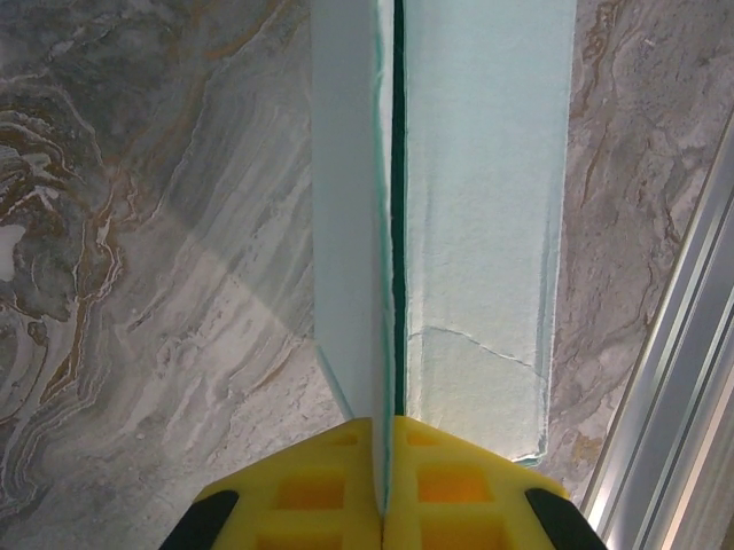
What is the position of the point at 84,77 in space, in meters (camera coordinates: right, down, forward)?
(-0.105, -0.072, 0.161)

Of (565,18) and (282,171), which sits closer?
(565,18)

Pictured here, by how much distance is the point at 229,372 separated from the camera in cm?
19.0

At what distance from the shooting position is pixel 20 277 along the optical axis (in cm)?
16.7

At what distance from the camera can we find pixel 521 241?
94 millimetres

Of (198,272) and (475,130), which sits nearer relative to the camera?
(475,130)

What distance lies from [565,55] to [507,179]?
28 mm

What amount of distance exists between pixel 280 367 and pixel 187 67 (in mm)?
125

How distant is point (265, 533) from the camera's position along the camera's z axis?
58 millimetres

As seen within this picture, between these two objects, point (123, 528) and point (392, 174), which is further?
point (123, 528)

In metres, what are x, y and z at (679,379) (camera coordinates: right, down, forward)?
(0.166, 0.056, 0.241)

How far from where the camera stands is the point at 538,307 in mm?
99

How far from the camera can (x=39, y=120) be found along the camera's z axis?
6.32 inches

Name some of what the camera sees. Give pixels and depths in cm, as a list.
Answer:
- table (619, 218): 21.9 cm

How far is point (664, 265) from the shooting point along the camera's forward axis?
0.23 metres

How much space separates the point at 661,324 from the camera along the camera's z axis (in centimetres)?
23.4

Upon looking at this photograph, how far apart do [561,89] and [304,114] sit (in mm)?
114

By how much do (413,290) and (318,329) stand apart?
105mm
